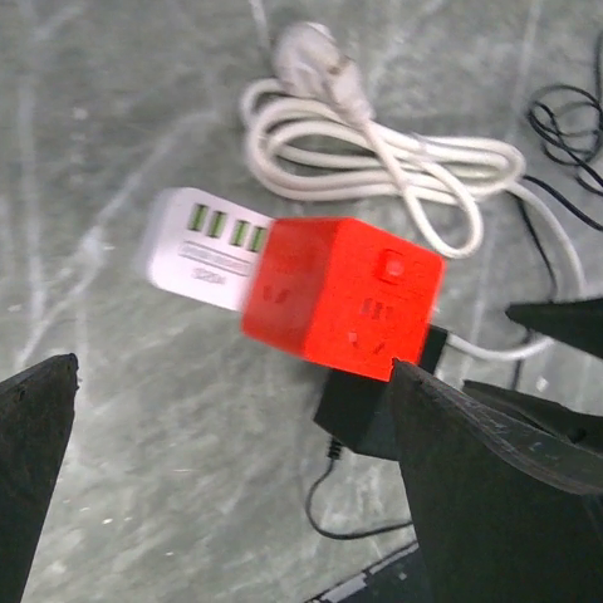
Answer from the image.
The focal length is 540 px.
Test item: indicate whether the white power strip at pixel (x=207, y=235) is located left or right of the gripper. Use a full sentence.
The side of the gripper that the white power strip at pixel (x=207, y=235) is on is the left.
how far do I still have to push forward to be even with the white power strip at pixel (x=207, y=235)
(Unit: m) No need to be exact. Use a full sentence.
The fingertips would come level with the white power strip at pixel (x=207, y=235) after a forward move of 0.10 meters.
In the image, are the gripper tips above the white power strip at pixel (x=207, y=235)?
No.
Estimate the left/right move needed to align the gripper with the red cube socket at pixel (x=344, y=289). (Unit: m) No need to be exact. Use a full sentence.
To be in line with the red cube socket at pixel (x=344, y=289), the fingertips should slide 0.04 meters to the right.
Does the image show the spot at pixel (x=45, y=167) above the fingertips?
Yes.
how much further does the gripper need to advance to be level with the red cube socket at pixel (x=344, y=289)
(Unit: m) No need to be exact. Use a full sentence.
The gripper's remaining advance to be level with the red cube socket at pixel (x=344, y=289) is 0.06 meters.
